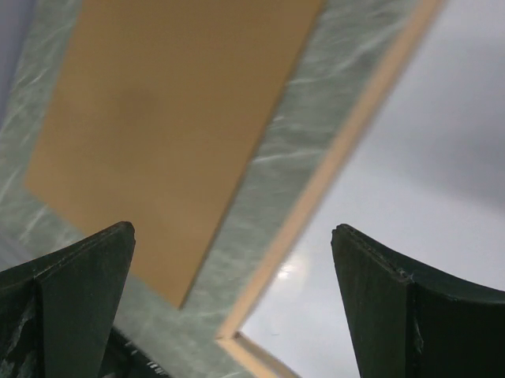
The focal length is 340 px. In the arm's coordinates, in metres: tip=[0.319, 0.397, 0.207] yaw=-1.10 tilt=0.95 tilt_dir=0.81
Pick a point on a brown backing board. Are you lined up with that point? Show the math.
Brown backing board: pixel (176, 68)
Where the gripper would land, going straight down: (328, 207)
Gap right in the image ≈ -0.168 m
Gap up in the image ≈ 0.154 m
Image right, in the arm's axes = (cos(yaw), sin(yaw)) = (cos(-1.10), sin(-1.10)) = (0.454, -0.891)
Image up, in the arm's axes = (-sin(yaw), cos(yaw)) = (0.891, 0.454)
Move = gap right · image right + gap up · image up = -0.168 · (0.454, -0.891) + 0.154 · (0.891, 0.454) = (0.061, 0.220) m
New position = tip + move = (0.319, 0.397) + (0.061, 0.220) = (0.380, 0.617) m
Distance to move = √(0.061² + 0.220²) = 0.228 m
Lined up (within 0.02 m)? 0.228 ≥ 0.02, so no
